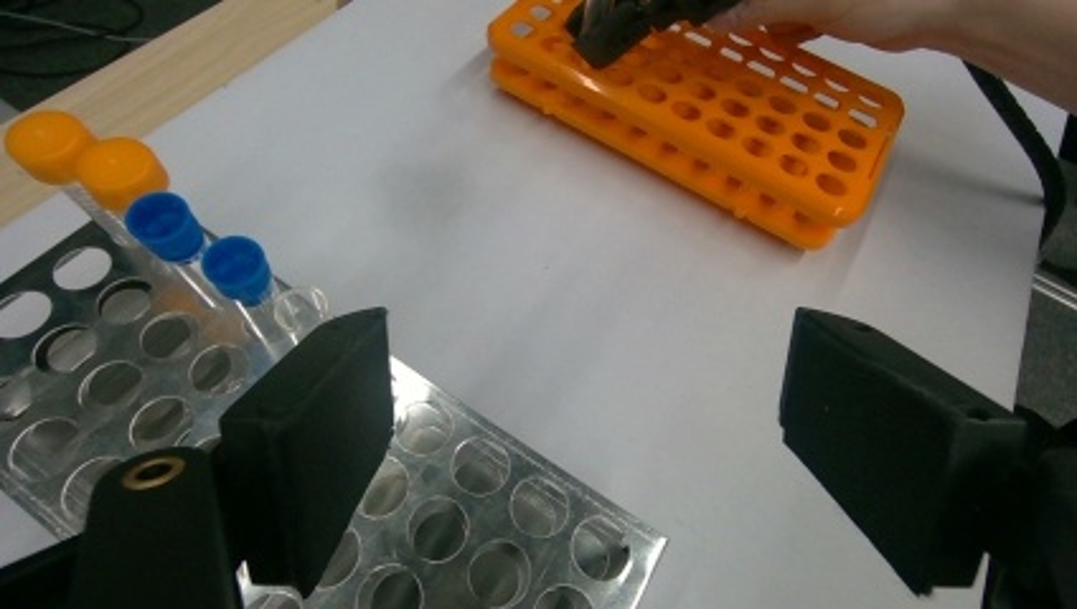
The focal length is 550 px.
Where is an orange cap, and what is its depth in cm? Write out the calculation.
Pixel: (49, 138)
Opposite edges: (32, 173), (63, 112)
Span in the image = √((63 − 32)² + (173 − 112)²) = 68 px
Real span ≈ 2.1 cm
Depth = focal length × real span ÷ span in the image = 550 × 2.1 ÷ 68 = 17.0 cm
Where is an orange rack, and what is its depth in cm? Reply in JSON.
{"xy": [758, 123], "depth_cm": 32.3}
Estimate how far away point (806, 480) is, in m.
0.27
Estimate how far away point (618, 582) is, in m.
0.17
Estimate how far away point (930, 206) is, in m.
0.37
